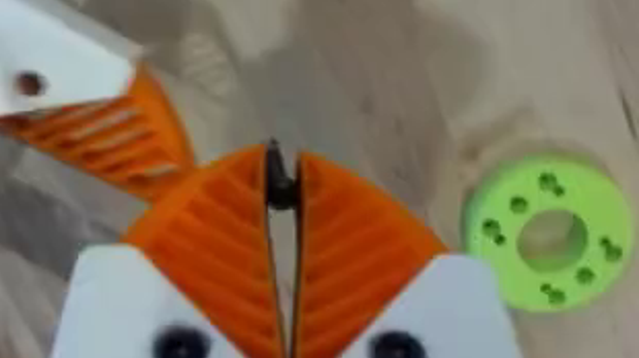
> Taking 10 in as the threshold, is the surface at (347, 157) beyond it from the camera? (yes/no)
Yes
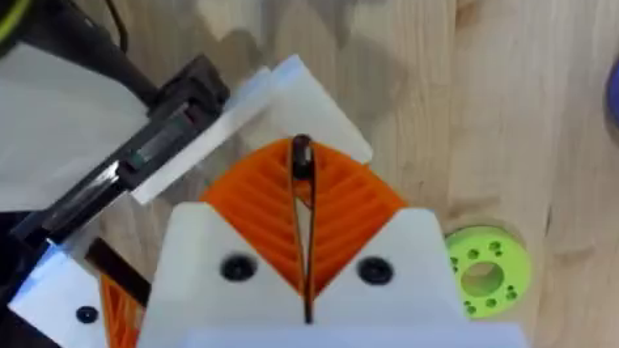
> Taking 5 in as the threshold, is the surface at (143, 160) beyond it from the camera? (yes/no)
Yes
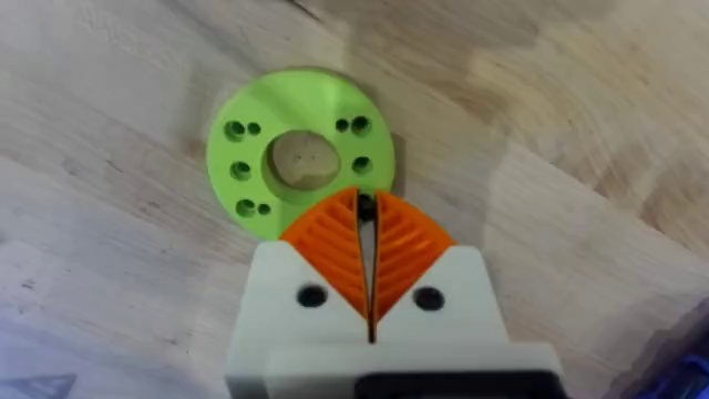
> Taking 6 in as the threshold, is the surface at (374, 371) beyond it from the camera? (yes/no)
No
